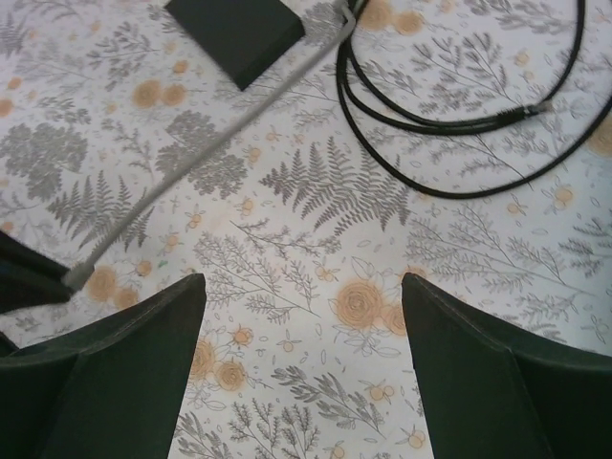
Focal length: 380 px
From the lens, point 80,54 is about 51.5 centimetres away.
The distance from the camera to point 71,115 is 49.4 centimetres.
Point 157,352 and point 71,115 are 51.4 centimetres apart.
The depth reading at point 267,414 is 34.5 centimetres.
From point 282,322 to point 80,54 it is 46.8 centimetres.
